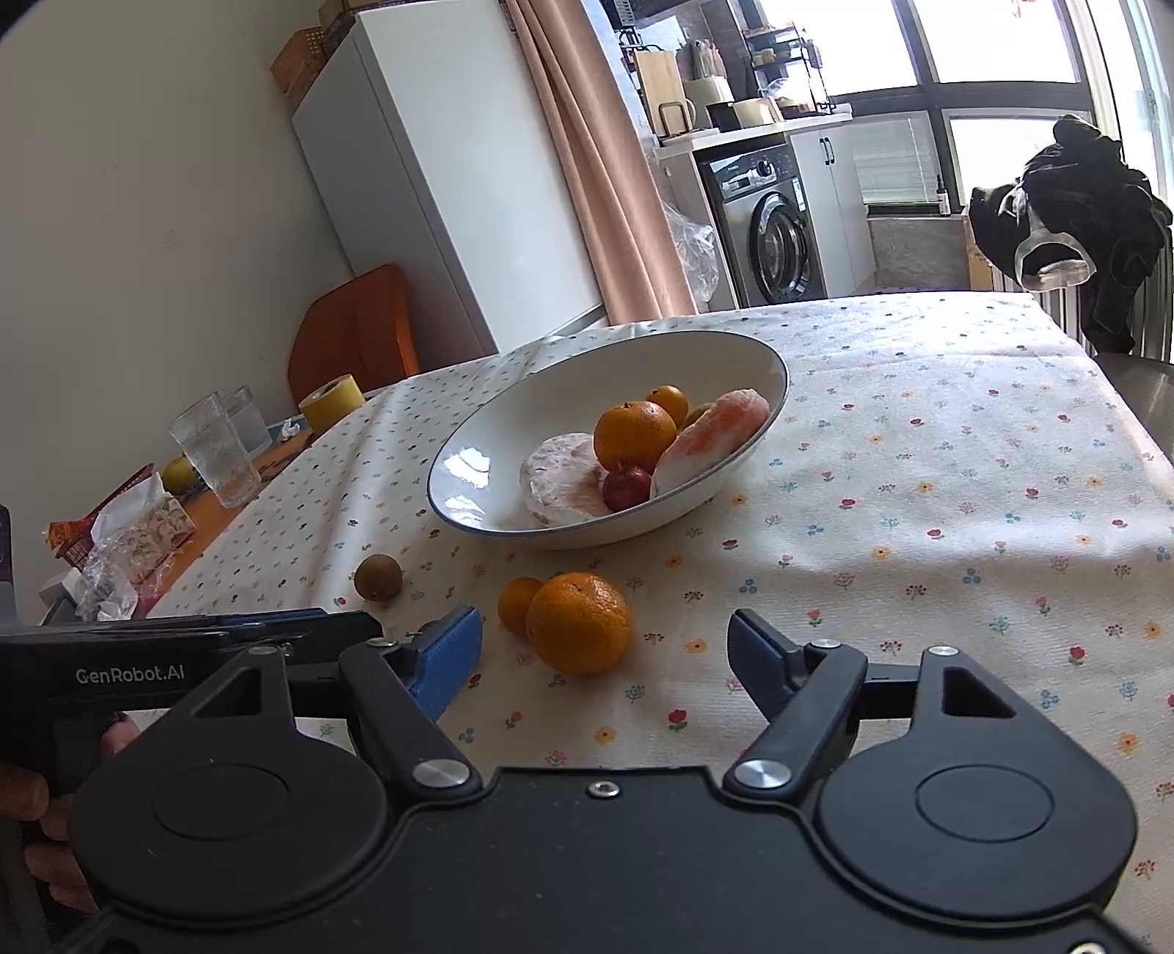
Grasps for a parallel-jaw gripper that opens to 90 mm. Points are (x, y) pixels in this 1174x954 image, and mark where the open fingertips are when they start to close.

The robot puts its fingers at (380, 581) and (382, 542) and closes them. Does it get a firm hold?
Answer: No

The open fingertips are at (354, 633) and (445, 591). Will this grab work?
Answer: No

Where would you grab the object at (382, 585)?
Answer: [[343, 607], [426, 565]]

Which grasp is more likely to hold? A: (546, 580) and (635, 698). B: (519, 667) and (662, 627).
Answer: B

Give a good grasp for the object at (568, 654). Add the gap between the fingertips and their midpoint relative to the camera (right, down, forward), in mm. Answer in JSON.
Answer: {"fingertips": [[518, 678], [657, 605]], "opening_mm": 60, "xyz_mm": [-6, 60, 201]}

